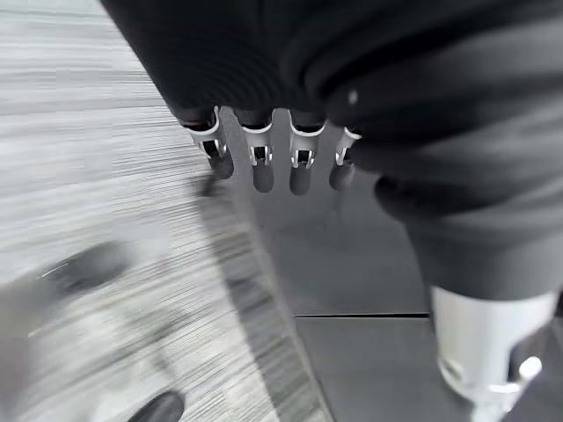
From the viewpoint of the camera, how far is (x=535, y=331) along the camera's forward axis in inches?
2.88

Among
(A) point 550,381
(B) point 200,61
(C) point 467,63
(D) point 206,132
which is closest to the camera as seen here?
(C) point 467,63

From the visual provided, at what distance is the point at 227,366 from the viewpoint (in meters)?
0.606

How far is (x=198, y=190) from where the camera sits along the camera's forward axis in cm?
66.3

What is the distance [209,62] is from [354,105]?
3.8 cm

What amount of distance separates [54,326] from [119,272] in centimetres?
12.9

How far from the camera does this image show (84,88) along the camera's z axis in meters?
0.599

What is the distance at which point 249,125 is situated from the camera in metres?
0.135

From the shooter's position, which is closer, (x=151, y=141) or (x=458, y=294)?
(x=458, y=294)

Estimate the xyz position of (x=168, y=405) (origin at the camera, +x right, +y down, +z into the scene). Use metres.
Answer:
(-0.226, 0.339, 0.525)

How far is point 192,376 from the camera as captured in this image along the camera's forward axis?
0.568 metres

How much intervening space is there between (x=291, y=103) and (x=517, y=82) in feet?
0.165

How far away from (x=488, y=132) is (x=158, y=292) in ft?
2.036

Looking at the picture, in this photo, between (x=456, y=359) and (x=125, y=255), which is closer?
(x=456, y=359)

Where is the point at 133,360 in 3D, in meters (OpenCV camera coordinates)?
(-0.293, 0.252, 0.525)

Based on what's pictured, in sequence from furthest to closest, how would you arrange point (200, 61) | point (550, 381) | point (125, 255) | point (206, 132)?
point (125, 255), point (550, 381), point (206, 132), point (200, 61)

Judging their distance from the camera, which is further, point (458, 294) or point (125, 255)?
point (125, 255)

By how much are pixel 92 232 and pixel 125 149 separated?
7.70 inches

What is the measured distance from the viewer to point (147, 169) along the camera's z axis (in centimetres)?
61.8

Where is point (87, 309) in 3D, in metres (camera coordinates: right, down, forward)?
(-0.367, 0.152, 0.508)

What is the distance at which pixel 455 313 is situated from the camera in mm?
79

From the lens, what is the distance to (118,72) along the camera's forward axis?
64.0cm
